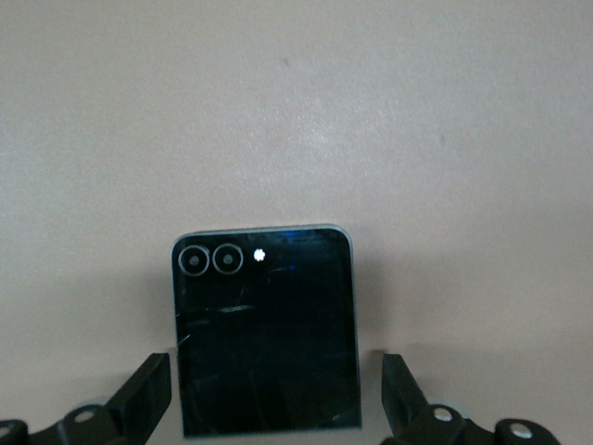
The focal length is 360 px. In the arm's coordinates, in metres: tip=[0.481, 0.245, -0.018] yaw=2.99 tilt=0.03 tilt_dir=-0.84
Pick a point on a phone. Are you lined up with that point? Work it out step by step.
Phone: pixel (266, 319)
Going straight down, the gripper lands at: (276, 362)
Offset right in the image ≈ -0.001 m
Offset up in the image ≈ 0.028 m
Image right, in the arm's axes = (cos(yaw), sin(yaw)) = (cos(2.99), sin(2.99)) = (-0.989, 0.151)
Image up, in the arm's axes = (-sin(yaw), cos(yaw)) = (-0.151, -0.989)
Move = offset right × image right + offset up × image up = -0.001 × (-0.989, 0.151) + 0.028 × (-0.151, -0.989) = (-0.003, -0.028) m
Target = tip + move = (0.481, 0.245) + (-0.003, -0.028) = (0.478, 0.217) m
Length of the move = √((-0.003)² + (-0.028)²) = 0.028 m
Lined up (within 0.02 m)? 0.028 ≥ 0.02, so no
